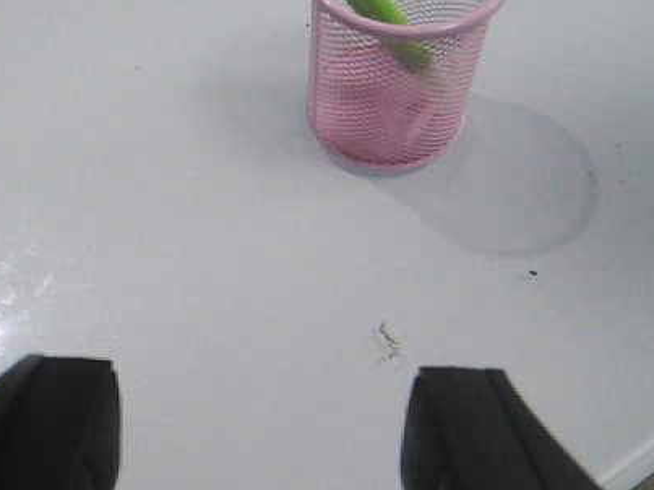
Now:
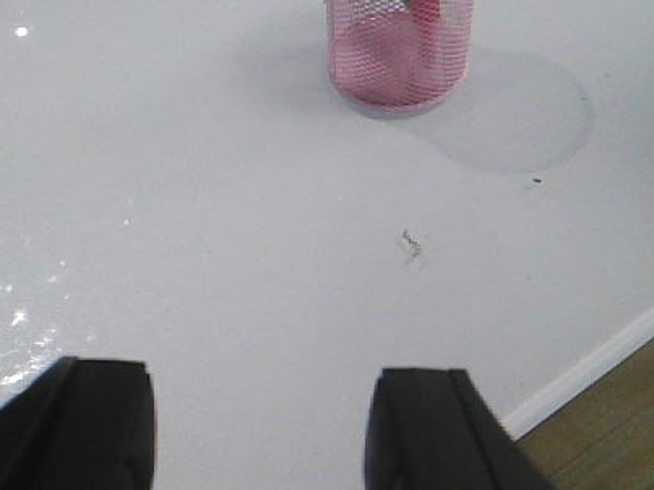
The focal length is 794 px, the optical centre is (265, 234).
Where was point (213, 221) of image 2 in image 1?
[165, 291]
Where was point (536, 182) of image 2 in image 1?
[530, 274]
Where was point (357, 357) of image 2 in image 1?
[320, 477]
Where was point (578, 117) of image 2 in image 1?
[582, 196]
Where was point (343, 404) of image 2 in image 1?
out of view
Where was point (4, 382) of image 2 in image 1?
out of view
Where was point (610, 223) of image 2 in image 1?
[610, 330]
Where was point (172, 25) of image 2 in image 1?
[133, 37]
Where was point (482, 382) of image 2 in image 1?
out of view
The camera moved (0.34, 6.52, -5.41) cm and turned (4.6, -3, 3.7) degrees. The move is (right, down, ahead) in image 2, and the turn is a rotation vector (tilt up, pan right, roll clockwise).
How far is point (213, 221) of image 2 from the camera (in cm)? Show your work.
Match in image 1: (165, 291)
Lens distortion: small
Corrected for the turn = (165, 291) rotated by (-4.6, 3, -3.7) degrees = (212, 360)
Disparity in y = 360 - 221 = 139 px
Pixels from centre = 360 - 234 = 126 px
Depth = (focal length · move down - pixels from centre · move ahead) / disparity = (794 · 6.52 - 126 · (-5.41)) / 139 = (5176.88 - (-681.66)) / 139 = 5858.54 / 139 = 42.1 cm
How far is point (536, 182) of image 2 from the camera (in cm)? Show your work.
Match in image 1: (530, 274)
Lens distortion: small
Corrected for the turn = (530, 274) rotated by (-4.6, 3, -3.7) degrees = (583, 321)
Disparity in y = 321 - 182 = 139 px
Pixels from centre = 321 - 234 = 87 px
Depth = (focal length · move down - pixels from centre · move ahead) / disparity = (794 · 6.52 - 87 · (-5.41)) / 139 = (5176.88 - (-470.67)) / 139 = 5647.55 / 139 = 40.6 cm
